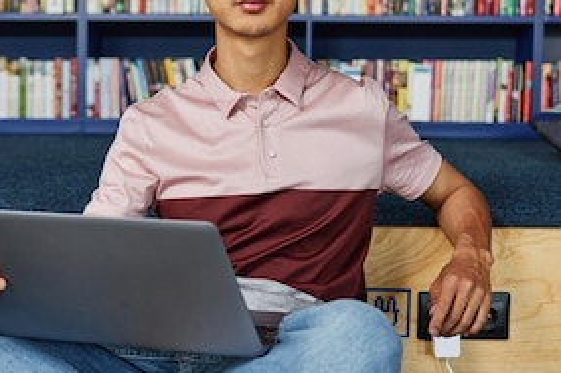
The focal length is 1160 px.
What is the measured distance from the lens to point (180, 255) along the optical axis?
119 cm

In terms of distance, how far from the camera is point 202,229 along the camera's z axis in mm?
1158

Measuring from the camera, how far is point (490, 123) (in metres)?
3.81

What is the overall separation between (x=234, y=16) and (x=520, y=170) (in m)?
1.18

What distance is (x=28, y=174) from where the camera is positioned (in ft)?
7.95

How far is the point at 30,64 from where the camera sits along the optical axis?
3833mm

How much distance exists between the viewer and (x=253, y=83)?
153cm

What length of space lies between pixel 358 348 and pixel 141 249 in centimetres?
26

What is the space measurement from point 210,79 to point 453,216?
38 centimetres

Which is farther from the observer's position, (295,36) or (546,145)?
(295,36)

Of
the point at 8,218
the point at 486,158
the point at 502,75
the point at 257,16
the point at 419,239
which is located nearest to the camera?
the point at 8,218

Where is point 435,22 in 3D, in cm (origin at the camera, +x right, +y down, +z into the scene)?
(52, -55, 388)

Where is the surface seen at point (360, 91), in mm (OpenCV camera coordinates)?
(106, -127, 1552)

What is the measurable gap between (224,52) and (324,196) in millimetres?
230

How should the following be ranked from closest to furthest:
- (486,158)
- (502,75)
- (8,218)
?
1. (8,218)
2. (486,158)
3. (502,75)

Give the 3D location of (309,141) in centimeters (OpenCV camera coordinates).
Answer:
(4, -6, 152)

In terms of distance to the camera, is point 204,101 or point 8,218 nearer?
point 8,218

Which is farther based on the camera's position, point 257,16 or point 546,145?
point 546,145

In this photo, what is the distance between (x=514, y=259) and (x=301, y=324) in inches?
24.0

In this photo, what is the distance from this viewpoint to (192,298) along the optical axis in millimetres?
1242

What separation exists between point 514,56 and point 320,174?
106 inches

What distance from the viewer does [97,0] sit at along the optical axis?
3.77 meters

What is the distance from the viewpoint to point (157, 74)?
3842mm
